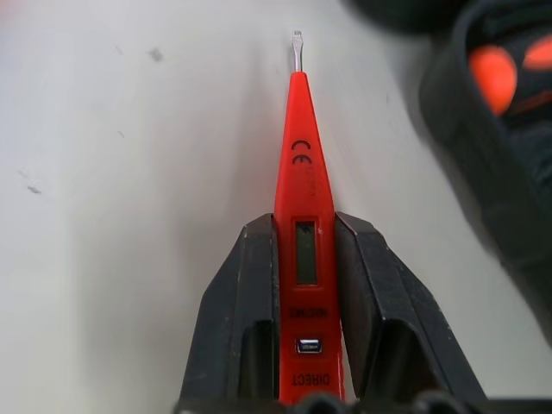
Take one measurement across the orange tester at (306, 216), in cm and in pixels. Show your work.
Physical size ≈ 1.6 cm
Opposite edges: (274, 217), (334, 216)
Apparent size = √((334 − 274)² + (217 − 216)²) = 60 px
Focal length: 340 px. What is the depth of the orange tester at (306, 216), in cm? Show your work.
Distance = focal length × physical size / apparent size = 340 × 1.6 / 60 = 9.1 cm
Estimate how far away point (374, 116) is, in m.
0.12
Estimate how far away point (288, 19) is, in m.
0.13
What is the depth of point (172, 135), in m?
0.11
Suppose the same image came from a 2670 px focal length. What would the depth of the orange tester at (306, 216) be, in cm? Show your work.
Distance = focal length × physical size / apparent size = 2670 × 1.6 / 60 = 71.2 cm
